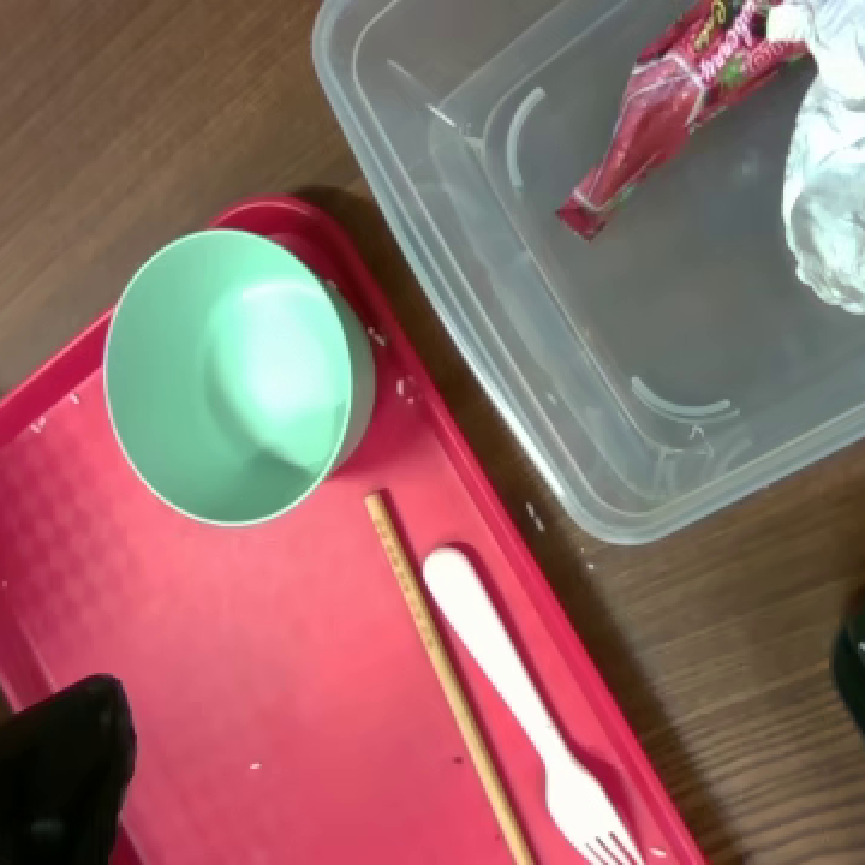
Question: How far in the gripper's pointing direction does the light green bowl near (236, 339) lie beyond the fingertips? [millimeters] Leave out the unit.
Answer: 272

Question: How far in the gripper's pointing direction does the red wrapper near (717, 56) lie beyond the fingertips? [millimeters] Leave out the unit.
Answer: 232

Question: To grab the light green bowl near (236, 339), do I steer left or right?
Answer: left

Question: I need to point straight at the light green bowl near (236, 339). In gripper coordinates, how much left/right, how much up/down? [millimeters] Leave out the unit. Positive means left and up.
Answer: [126, -40]

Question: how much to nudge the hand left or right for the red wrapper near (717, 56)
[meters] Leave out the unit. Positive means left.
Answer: -0.073

